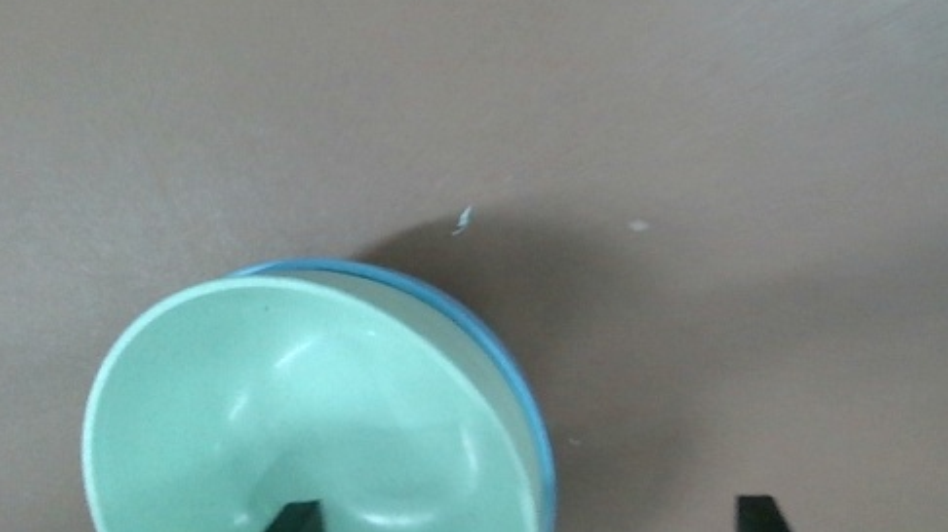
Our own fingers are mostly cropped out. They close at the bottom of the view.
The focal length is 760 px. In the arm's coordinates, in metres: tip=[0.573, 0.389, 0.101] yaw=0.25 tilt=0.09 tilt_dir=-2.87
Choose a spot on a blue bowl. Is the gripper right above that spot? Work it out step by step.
Blue bowl: at (510, 367)
Spot straight below the gripper: (575, 378)
Offset right in the image ≈ -0.015 m
Offset up in the image ≈ 0.017 m
Image right, in the arm's axes = (cos(yaw), sin(yaw)) = (cos(0.25), sin(0.25)) = (0.969, 0.247)
Image up, in the arm's axes = (-sin(yaw), cos(yaw)) = (-0.247, 0.969)
Move = offset right × image right + offset up × image up = -0.015 × (0.969, 0.247) + 0.017 × (-0.247, 0.969) = (-0.019, 0.013) m
New position = tip + move = (0.573, 0.389) + (-0.019, 0.013) = (0.554, 0.402) m
Length of the move = √((-0.019)² + 0.013²) = 0.023 m
Lined up (within 0.02 m)? 0.023 ≥ 0.02, so no
